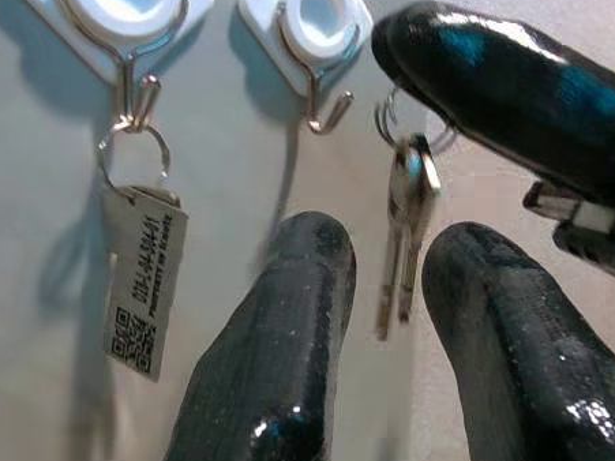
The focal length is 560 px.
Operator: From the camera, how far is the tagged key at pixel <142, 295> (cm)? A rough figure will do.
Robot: 16 cm
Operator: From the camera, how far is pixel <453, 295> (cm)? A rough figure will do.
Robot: 9 cm
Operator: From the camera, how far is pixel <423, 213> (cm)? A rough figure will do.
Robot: 15 cm
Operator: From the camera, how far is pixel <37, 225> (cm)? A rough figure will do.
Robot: 14 cm
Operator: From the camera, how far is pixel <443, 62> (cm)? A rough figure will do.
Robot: 13 cm
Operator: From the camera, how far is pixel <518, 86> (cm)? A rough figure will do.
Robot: 13 cm
